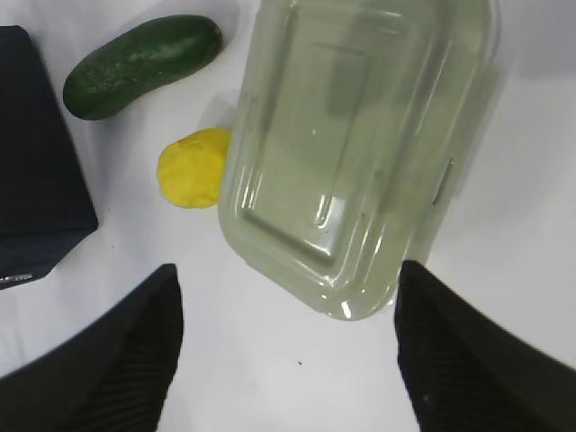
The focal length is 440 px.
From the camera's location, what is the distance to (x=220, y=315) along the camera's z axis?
0.312m

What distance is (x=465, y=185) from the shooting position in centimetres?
19.9

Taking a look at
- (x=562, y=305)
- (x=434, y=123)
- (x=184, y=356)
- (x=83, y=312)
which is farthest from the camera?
(x=83, y=312)

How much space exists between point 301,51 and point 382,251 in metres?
0.086

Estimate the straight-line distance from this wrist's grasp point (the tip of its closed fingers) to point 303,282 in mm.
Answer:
66

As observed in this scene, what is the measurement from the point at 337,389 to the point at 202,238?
13.6 cm

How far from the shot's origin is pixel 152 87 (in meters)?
0.307

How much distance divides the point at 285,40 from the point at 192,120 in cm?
14.6

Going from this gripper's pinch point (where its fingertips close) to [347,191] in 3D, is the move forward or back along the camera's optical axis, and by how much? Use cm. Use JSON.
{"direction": "forward", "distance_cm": 4.8}

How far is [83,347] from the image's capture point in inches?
3.08

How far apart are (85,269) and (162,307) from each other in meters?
0.369

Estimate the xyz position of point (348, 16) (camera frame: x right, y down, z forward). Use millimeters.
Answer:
(22, -67, 163)

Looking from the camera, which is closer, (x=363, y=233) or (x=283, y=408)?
(x=363, y=233)

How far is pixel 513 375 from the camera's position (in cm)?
6.9

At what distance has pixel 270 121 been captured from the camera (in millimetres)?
191

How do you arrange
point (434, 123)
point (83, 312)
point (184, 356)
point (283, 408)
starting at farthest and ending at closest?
1. point (83, 312)
2. point (184, 356)
3. point (283, 408)
4. point (434, 123)

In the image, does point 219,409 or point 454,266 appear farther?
point 219,409

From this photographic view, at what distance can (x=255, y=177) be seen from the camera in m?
0.199

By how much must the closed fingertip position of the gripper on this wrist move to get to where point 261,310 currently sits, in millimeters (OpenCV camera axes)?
(-17, 47, 165)

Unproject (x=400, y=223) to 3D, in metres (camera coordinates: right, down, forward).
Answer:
(0.040, 0.009, 0.159)

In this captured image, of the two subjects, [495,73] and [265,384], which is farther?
[265,384]

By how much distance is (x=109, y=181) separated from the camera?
15.23 inches

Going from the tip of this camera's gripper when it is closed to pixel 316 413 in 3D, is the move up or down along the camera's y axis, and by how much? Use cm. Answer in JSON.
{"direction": "down", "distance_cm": 10.2}

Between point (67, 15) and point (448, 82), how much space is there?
0.387 meters

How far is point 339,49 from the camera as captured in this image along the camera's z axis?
0.547 feet

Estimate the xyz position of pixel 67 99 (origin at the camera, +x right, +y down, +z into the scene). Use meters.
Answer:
(-0.169, -0.076, 0.337)

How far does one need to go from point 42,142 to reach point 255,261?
279mm
